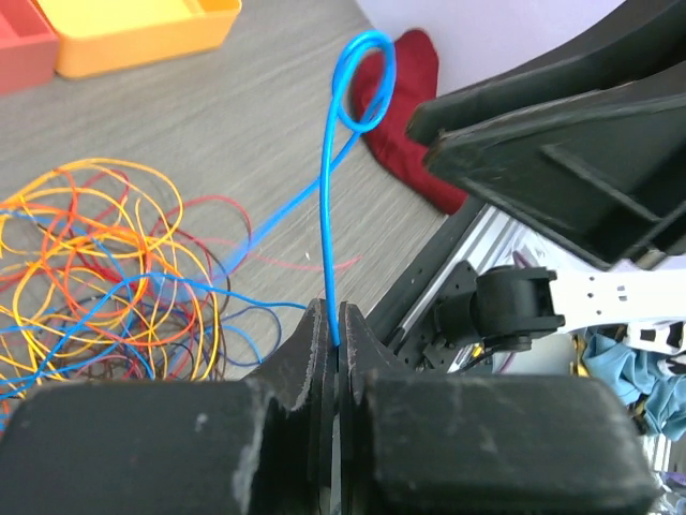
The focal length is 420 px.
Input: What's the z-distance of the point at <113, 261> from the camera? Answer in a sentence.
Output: The point at <113, 261> is at a depth of 34.5 centimeters.
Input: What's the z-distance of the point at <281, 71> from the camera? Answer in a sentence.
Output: The point at <281, 71> is at a depth of 50.8 centimeters.
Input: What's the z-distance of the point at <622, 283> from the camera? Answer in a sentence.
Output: The point at <622, 283> is at a depth of 41.4 centimeters.
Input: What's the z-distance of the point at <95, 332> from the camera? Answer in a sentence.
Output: The point at <95, 332> is at a depth of 32.5 centimeters.
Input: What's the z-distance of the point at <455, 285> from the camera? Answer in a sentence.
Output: The point at <455, 285> is at a depth of 56.3 centimeters.
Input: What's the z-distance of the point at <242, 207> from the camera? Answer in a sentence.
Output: The point at <242, 207> is at a depth of 42.9 centimeters.
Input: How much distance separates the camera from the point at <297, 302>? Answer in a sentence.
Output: The distance between the lens and the point at <297, 302> is 43.5 centimeters.
